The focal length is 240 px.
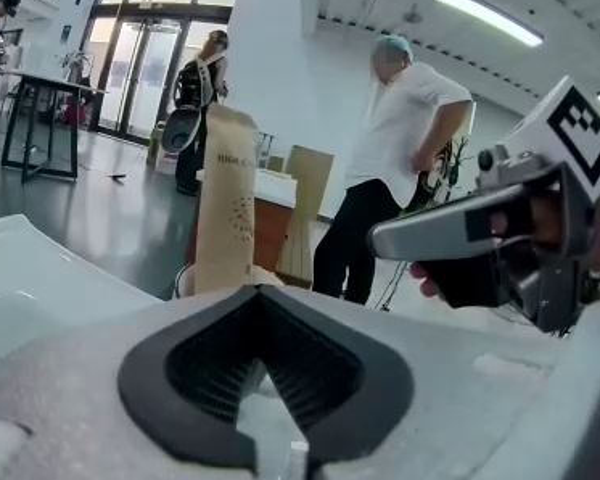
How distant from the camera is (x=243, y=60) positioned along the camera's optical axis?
8.975 feet

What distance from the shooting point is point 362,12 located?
217.7cm

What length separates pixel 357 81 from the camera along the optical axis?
2.924 metres

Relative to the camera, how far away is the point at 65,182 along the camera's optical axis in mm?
1303

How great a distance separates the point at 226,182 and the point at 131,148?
12.784 feet

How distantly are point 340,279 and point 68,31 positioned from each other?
20.541ft

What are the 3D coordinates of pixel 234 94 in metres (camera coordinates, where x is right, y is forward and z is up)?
(-0.912, 2.912, 2.035)

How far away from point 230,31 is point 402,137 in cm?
331.2

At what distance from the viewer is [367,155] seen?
104.6 centimetres

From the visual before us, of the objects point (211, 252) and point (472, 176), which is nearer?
point (211, 252)

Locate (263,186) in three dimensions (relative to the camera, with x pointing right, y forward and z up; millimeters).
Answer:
(-160, 1032, 231)

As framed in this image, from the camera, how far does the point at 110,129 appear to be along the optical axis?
334.7 centimetres

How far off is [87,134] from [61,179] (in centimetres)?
264.1

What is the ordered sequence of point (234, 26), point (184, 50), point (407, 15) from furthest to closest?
1. point (184, 50)
2. point (234, 26)
3. point (407, 15)

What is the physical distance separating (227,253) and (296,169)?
325.3 cm

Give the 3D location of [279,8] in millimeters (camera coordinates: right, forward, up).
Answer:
(-191, 2448, 3254)

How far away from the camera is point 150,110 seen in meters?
3.295

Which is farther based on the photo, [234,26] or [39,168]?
[234,26]

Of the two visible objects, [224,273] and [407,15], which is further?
[407,15]

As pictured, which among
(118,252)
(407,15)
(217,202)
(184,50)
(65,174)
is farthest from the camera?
(184,50)

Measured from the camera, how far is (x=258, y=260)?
101.9 cm

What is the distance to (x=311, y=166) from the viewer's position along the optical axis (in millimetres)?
3270

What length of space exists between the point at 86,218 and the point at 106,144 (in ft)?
8.629
